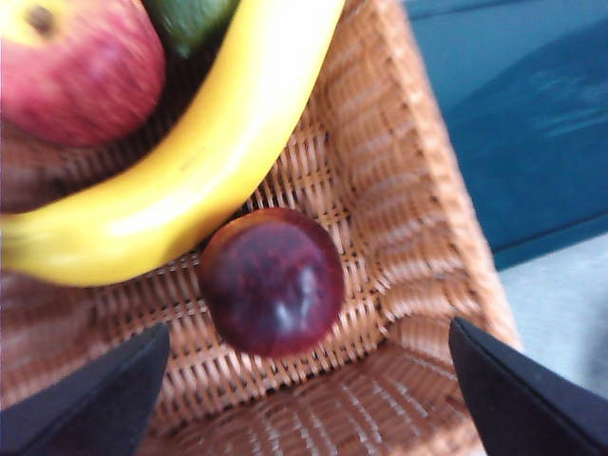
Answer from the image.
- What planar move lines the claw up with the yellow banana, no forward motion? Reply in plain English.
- Needs 0.051 m left and 0.029 m up to point at the yellow banana.
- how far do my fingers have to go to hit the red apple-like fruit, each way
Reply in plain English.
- It's 0.080 m left, 0.069 m up and 0.053 m forward.
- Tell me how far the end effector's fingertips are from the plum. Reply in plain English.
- 0.035 m from the fingertips.
